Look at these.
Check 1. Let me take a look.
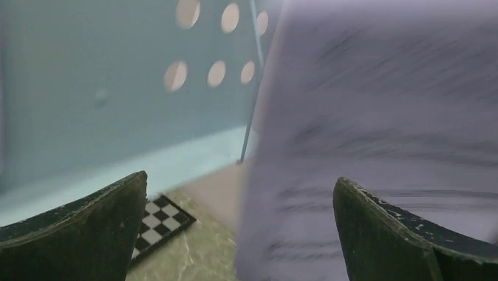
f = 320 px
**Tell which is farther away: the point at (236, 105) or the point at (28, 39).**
That's the point at (236, 105).

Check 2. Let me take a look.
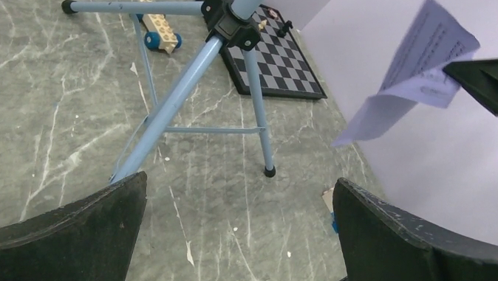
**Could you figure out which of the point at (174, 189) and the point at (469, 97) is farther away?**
I think the point at (469, 97).

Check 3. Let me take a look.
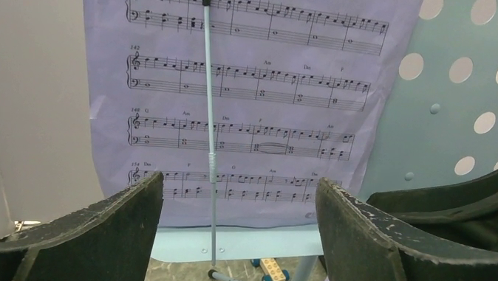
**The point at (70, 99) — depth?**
I'd say 66.2 cm.

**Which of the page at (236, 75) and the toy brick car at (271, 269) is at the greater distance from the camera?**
The toy brick car is the farther one.

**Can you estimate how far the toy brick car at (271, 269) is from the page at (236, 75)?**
Best guess: 64.0 cm.

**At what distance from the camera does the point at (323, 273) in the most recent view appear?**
Around 80.0 cm.

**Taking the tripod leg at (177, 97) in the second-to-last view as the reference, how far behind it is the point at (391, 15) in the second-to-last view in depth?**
It's 56.9 cm deeper.

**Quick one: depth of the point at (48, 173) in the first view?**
Roughly 17.2 cm.

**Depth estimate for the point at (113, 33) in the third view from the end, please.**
16.7 cm or so.

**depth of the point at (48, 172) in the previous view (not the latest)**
35.2 cm from the camera.

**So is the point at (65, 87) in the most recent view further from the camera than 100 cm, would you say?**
No.

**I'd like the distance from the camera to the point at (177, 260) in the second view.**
Roughly 39.0 cm.

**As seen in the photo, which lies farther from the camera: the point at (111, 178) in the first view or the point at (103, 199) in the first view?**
Farther: the point at (111, 178) in the first view

